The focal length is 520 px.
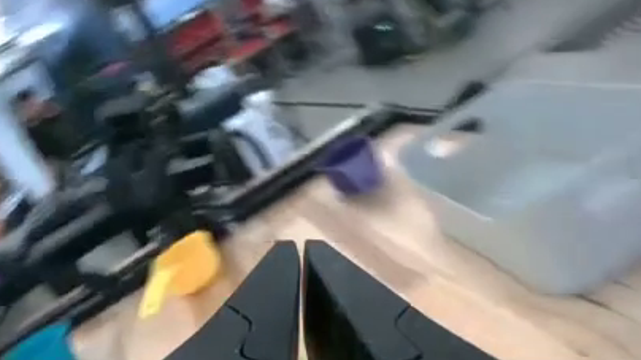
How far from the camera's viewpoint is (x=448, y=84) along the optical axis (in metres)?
3.85

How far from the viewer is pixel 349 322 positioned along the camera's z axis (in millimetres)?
71

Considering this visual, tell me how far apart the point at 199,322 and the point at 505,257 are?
33.0 centimetres

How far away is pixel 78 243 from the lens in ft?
3.34

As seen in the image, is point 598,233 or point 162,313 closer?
point 598,233

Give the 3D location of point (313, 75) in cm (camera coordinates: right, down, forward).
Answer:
(-9.0, -110.9, 548.9)

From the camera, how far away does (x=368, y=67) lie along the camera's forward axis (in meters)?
5.33

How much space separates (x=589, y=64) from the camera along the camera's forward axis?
3042 millimetres

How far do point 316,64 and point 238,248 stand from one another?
16.122ft

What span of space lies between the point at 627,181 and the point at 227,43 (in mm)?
5185

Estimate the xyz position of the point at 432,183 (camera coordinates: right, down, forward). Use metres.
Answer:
(0.103, 0.003, 0.500)

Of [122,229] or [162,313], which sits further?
[122,229]

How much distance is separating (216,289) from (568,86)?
0.42 m

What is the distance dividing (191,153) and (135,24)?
92.3 cm

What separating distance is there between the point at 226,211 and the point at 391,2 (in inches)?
187.67

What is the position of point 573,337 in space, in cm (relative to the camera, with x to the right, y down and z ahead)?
(14.7, 9.2, 32.3)

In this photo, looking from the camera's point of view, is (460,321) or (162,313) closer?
(460,321)

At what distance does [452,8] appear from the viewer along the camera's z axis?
504.3 cm

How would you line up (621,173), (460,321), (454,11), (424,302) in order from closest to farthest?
(621,173)
(460,321)
(424,302)
(454,11)

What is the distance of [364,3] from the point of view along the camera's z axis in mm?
5203

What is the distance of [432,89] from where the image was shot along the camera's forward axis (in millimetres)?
3908

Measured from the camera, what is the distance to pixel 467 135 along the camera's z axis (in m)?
0.55

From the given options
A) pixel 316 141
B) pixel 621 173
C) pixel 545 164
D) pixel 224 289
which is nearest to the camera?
pixel 621 173
